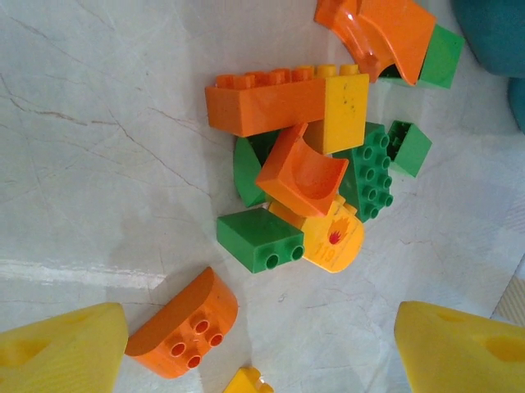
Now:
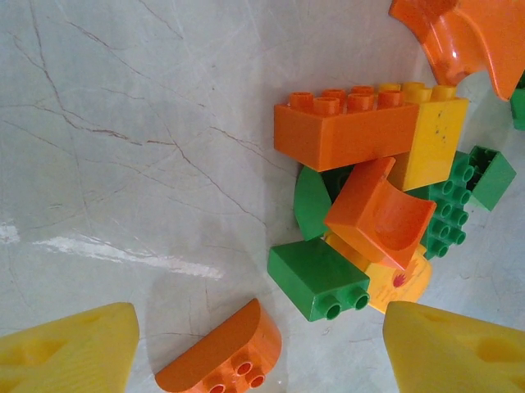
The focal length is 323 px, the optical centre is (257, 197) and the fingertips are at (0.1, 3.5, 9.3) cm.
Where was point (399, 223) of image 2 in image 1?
[317, 177]
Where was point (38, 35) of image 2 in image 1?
out of view
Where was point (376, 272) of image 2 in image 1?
[311, 229]
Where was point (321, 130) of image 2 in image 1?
[240, 101]
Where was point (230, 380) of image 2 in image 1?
[191, 339]
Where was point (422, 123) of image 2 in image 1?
[330, 94]
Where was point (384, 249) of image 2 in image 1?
[305, 198]
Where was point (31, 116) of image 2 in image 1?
out of view
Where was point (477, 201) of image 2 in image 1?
[402, 168]
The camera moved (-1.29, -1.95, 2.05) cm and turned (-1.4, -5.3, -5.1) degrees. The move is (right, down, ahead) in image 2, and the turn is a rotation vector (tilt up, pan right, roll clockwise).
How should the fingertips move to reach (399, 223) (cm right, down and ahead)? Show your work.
Match in image 1: (317, 177)
Lens distortion: small
Without the rotation = (317, 177) rotated by (1.4, 5.3, 5.1) degrees = (351, 175)
Shift in x = 351 - 399 = -48 px
Pixels from centre = 351 - 257 = 94 px
Depth = (focal length * move right - pixels from centre * move ahead) / shift = (323 * (-1.29) - 94 * 2.05) / (-48) = (-416.67 - 192.7) / (-48) = -609.37 / (-48) = 12.7 cm
Right of the camera = (x - centre x) * depth / focal length = (399 - 257) * 12.7 / 323 = 5.6 cm
Down from the camera = (y - centre y) * depth / focal length = (223 - 197) * 12.7 / 323 = 1.0 cm
Offset = (right, down, depth) - fingertips = (5.6, 1.0, 12.7) - (0.1, 3.5, 9.3) = (5.5, -2.5, 3.4) cm
Between the fingers? no
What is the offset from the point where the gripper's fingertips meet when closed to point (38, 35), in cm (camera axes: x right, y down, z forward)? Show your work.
Match in image 1: out of view, so can't triangulate
Estimated depth ≈ 9.0 cm
Right of the camera ≈ -6.2 cm
Down from the camera ≈ -4.6 cm
Offset = (right, down, depth) - fingertips = (-6.2, -4.6, 9.0) - (0.1, 3.5, 9.3) = (-6.3, -8.1, -0.3) cm
Between the fingers? no
